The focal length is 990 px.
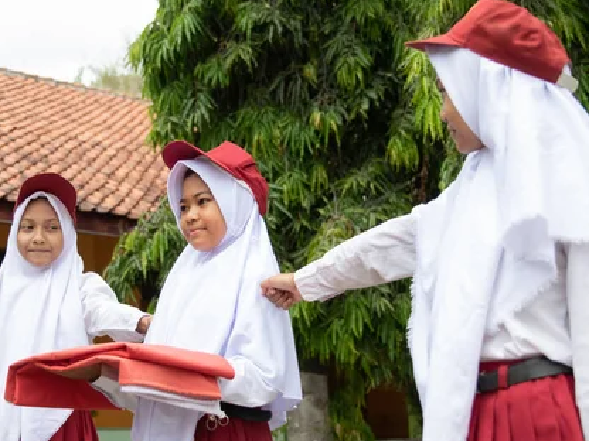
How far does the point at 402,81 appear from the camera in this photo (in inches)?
255

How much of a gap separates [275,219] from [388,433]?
6.60m

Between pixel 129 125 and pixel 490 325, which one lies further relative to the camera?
pixel 129 125

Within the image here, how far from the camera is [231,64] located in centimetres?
670

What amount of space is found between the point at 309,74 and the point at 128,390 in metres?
4.23

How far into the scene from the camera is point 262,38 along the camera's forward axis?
673cm

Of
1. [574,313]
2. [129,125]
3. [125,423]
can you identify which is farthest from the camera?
[129,125]

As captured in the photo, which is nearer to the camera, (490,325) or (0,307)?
(490,325)

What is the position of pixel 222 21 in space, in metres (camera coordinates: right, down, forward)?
(-0.50, -1.40, 6.93)

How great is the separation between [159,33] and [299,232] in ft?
5.61

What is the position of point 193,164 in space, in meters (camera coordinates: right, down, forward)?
(-0.34, -0.19, 3.31)

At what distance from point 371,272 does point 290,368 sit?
55 cm

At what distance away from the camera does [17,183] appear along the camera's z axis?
936 cm

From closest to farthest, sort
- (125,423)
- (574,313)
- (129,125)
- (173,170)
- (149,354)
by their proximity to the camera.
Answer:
1. (574,313)
2. (149,354)
3. (173,170)
4. (125,423)
5. (129,125)

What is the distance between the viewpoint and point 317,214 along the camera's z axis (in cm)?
669

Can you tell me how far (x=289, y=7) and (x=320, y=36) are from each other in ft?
0.95

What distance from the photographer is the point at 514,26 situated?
2276 mm

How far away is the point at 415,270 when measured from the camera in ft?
8.54

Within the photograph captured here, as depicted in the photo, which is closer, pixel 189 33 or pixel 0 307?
pixel 0 307

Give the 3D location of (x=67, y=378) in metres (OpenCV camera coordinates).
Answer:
(-0.73, 0.51, 3.15)

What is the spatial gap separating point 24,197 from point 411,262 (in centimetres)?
173

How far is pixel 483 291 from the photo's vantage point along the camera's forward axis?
221cm

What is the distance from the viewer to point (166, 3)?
6.86 metres
